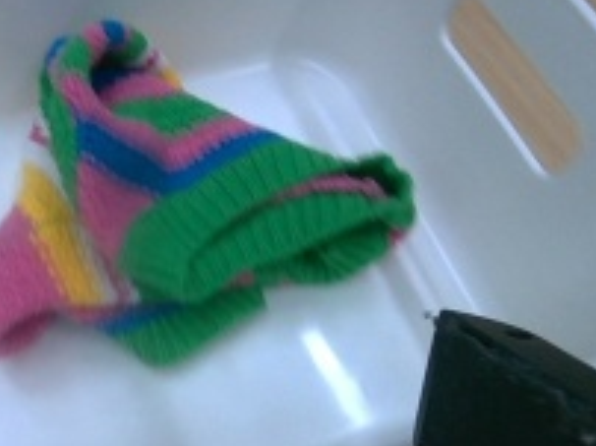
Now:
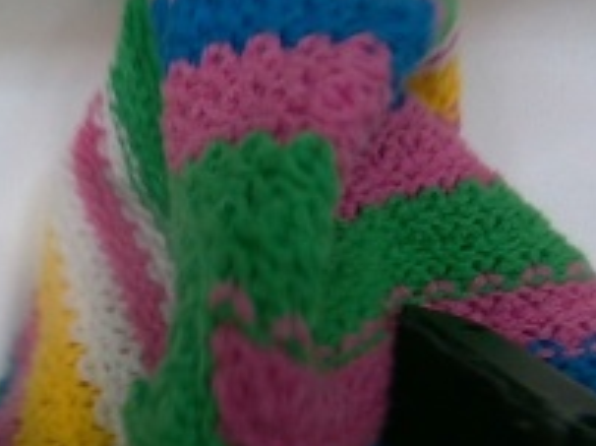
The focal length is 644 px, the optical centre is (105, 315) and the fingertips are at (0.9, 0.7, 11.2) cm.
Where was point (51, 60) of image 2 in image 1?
[18, 110]
